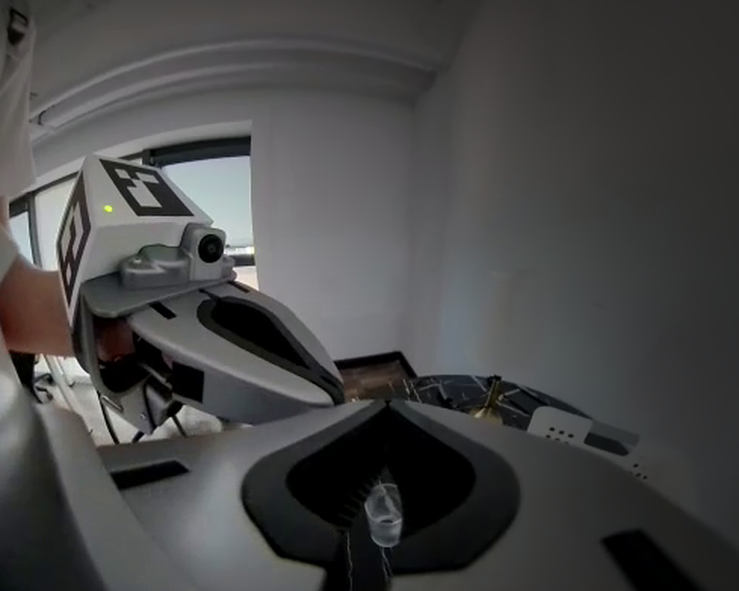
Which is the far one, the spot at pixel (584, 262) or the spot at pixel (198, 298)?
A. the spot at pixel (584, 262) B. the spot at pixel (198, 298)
A.
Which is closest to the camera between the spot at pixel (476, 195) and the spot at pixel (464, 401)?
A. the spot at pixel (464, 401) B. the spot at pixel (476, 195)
A.
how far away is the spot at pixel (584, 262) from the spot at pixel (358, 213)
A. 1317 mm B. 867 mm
A.
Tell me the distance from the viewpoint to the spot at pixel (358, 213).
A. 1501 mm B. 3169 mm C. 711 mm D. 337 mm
A.
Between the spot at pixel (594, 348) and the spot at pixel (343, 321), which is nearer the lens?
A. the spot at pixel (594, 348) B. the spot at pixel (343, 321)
A.
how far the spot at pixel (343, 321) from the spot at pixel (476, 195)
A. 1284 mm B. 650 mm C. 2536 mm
A.
